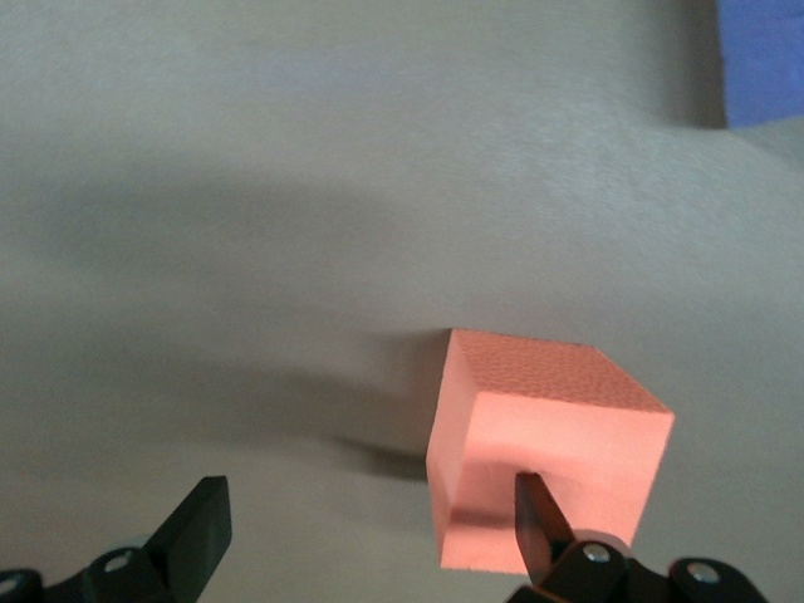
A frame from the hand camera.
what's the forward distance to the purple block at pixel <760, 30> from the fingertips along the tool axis Estimated 0.5 cm.
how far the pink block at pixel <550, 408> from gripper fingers 6.5 cm in a straight line.
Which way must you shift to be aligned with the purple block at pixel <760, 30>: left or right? Confirmed: right.
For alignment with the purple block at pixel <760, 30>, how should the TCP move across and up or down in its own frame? Go 12.4 cm to the right and 14.7 cm up.
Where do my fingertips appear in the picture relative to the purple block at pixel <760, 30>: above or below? The fingertips appear below the purple block at pixel <760, 30> in the picture.
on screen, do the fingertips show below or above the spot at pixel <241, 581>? In the image, the fingertips are above the spot at pixel <241, 581>.
